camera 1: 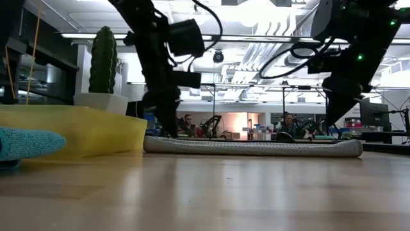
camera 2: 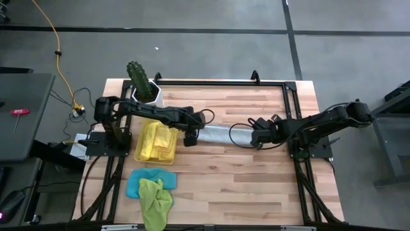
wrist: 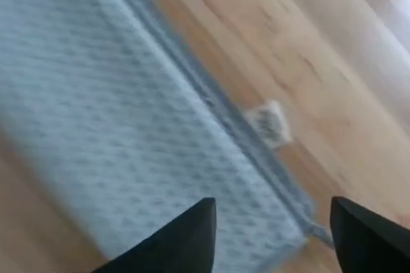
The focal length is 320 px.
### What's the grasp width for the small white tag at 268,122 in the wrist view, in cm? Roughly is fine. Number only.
2

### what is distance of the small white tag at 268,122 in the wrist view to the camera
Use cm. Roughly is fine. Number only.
18

